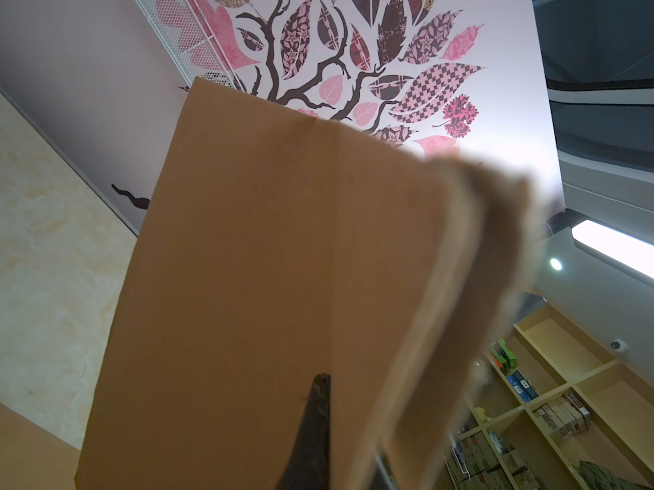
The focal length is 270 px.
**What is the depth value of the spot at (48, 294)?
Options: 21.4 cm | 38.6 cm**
38.6 cm

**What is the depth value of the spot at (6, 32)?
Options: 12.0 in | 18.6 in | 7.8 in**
18.6 in

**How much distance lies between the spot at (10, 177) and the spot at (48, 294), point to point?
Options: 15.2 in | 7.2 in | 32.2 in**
7.2 in

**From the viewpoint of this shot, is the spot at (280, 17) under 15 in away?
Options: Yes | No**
No

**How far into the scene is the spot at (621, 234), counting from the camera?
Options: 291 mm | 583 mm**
583 mm

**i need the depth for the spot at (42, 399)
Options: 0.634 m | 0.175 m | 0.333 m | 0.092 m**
0.333 m

